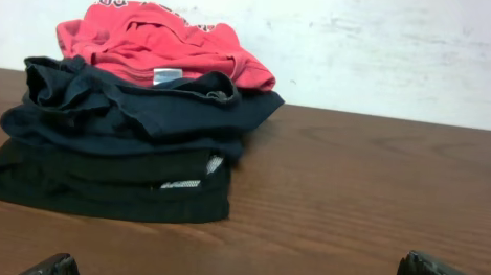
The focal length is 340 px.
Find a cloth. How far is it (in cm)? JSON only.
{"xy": [131, 38], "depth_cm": 41.0}
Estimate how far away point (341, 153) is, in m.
0.490
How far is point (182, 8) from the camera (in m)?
0.556
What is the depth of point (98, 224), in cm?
32.9
